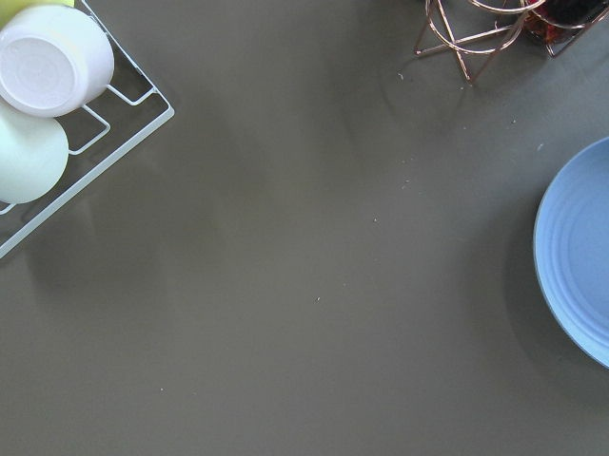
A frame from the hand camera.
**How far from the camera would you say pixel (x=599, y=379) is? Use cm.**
39.8 cm

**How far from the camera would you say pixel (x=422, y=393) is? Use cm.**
39.8 cm

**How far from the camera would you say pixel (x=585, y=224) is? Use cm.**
41.5 cm

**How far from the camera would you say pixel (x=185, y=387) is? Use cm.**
40.1 cm

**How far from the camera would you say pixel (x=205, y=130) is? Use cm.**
43.3 cm

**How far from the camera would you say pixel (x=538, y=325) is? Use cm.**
40.6 cm

